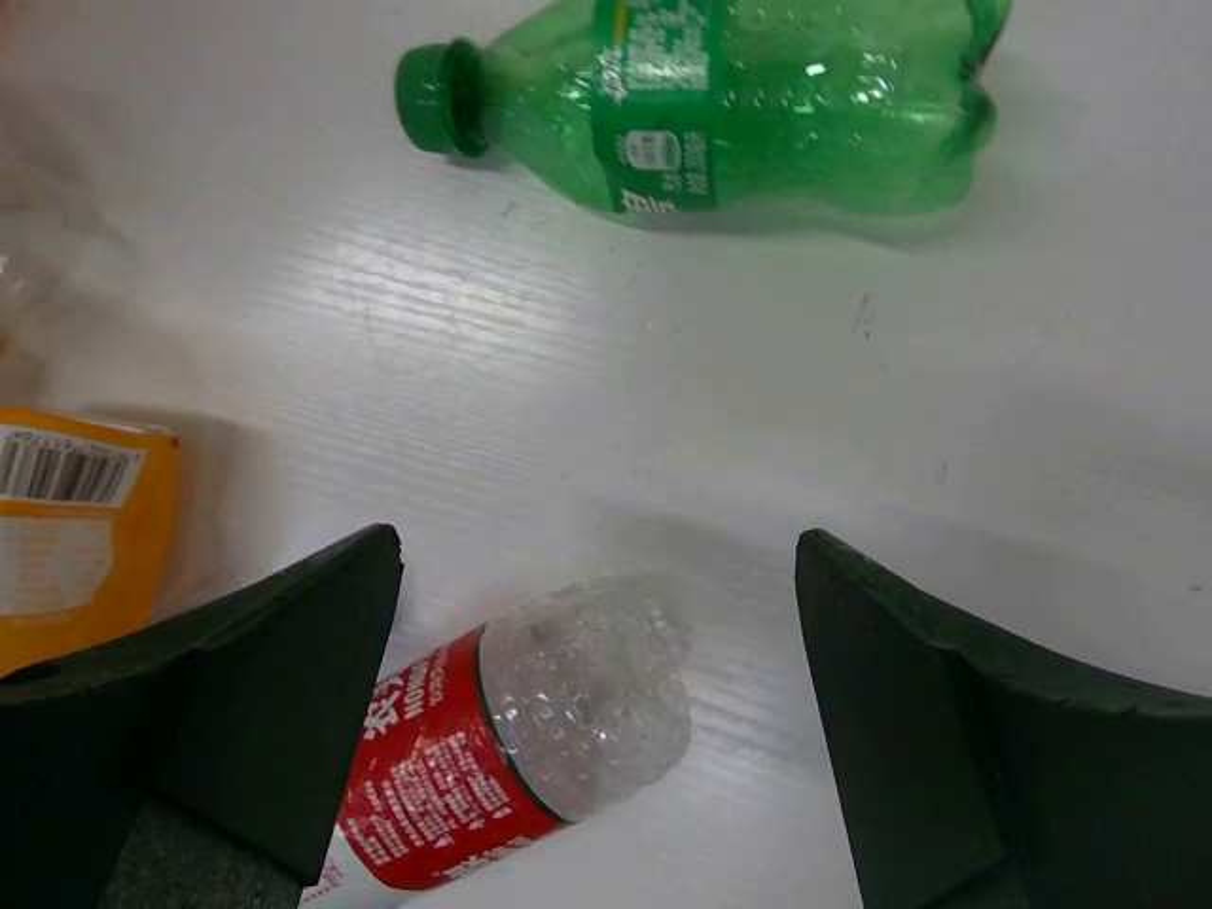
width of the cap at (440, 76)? 2.4 centimetres
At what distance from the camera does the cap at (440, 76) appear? 20.3 centimetres
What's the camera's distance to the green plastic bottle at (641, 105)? 17.5 centimetres
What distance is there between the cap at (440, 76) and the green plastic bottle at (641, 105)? 6.4 centimetres
